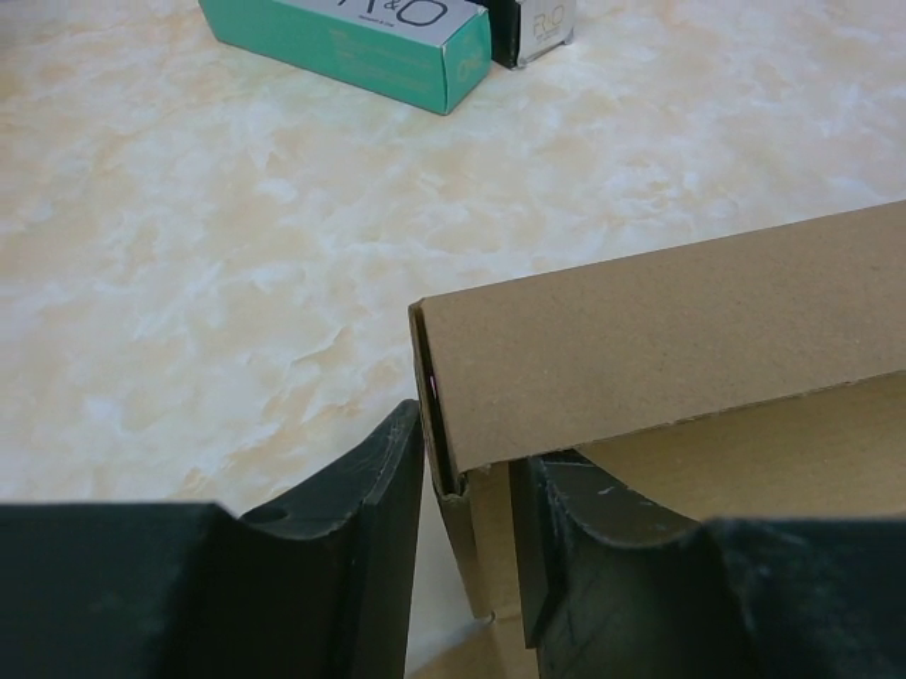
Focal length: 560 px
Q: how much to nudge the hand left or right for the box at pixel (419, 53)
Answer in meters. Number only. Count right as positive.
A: -0.024
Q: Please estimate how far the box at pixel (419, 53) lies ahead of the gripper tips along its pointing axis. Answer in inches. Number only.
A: 8.5
